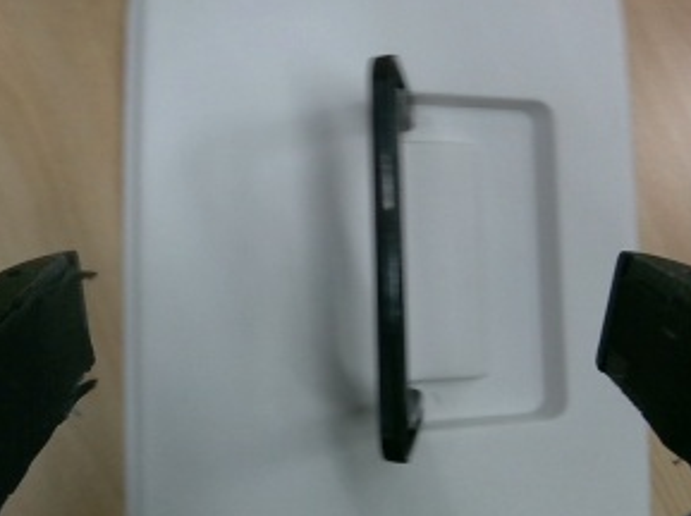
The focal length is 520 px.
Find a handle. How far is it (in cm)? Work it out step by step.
Pixel: (390, 96)
Edges: (391, 55), (401, 461)
Size in pixels = sqrt((401 - 391)^2 + (461 - 55)^2) = 406 px
Physical size ≈ 10.4 cm
Distance = focal length * physical size / size in pixels = 520 * 10.4 / 406 = 13.3 cm
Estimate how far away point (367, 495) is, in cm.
16.2
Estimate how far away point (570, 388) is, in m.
0.18
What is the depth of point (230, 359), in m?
0.16
